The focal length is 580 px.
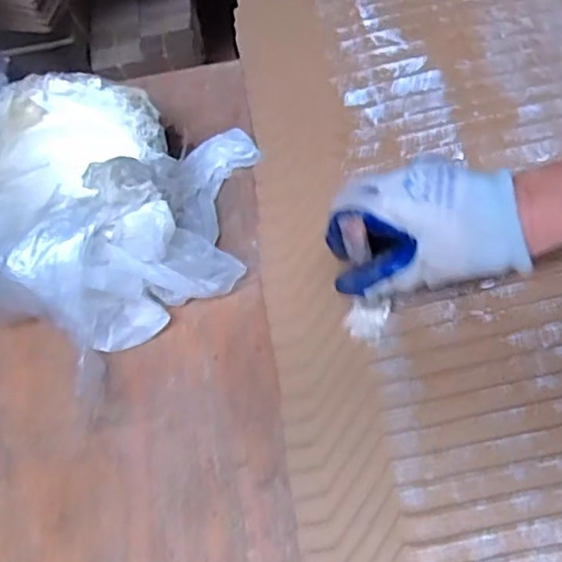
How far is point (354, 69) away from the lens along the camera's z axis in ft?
1.92

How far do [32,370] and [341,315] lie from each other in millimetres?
285

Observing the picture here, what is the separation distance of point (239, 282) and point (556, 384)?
0.29 meters

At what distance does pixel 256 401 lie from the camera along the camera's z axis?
511 mm

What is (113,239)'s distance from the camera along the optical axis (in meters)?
0.48

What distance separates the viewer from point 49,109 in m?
0.61

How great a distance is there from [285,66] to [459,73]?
17.8cm

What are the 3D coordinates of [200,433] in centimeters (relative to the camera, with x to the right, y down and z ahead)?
(-6.7, 13.3, 51.3)

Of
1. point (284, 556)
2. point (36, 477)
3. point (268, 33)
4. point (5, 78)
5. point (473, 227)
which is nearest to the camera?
point (473, 227)

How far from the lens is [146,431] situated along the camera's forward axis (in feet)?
1.71

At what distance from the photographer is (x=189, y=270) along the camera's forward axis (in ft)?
1.71

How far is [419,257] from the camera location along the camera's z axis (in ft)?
1.16

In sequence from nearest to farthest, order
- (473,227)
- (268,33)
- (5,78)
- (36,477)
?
(473,227) → (36,477) → (5,78) → (268,33)

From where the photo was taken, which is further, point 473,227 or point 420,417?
point 420,417

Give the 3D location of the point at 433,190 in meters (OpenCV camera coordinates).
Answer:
(0.092, -0.053, 0.342)

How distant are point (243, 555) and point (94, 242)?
0.27 m

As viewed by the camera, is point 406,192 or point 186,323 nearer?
point 406,192

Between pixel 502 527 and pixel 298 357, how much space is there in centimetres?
19.9

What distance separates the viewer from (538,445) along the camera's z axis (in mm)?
385

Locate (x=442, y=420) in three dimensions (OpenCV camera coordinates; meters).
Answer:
(0.119, 0.103, 0.410)

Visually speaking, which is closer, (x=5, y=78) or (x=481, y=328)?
(x=481, y=328)

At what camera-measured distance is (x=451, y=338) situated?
1.435 ft

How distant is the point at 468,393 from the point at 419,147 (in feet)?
0.78
